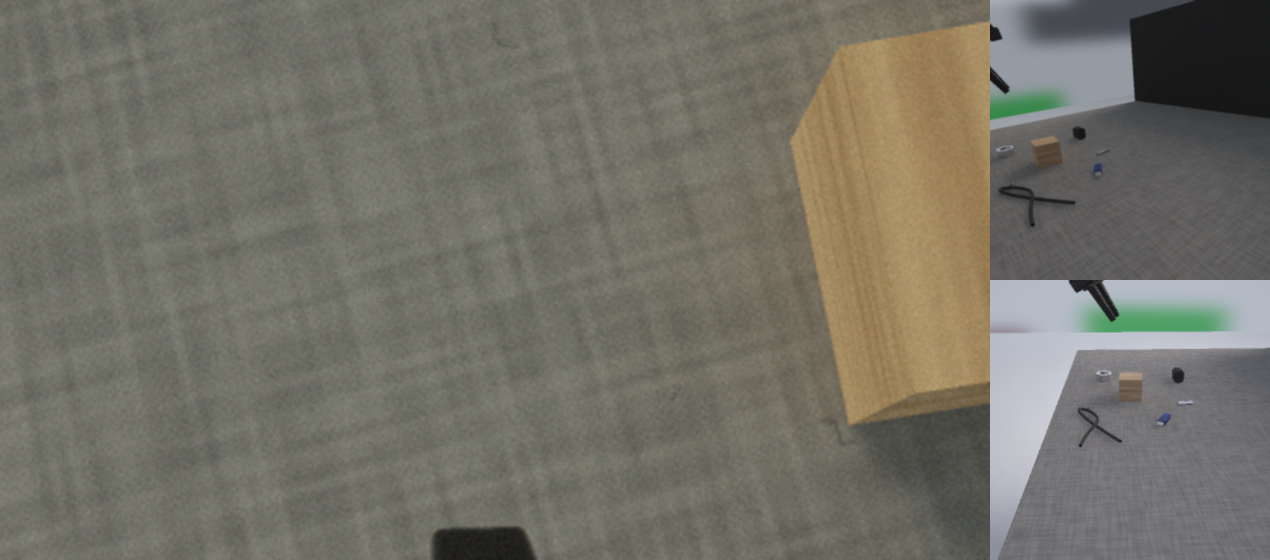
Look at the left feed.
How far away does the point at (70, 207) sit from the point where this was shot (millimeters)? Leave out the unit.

278

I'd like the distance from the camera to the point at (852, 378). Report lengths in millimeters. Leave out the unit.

254

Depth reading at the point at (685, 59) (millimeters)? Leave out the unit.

277

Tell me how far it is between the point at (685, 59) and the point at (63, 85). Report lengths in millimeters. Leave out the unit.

117

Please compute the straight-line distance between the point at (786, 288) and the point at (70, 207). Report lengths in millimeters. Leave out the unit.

132

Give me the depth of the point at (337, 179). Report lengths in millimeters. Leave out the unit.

277

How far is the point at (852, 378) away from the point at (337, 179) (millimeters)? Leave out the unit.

98

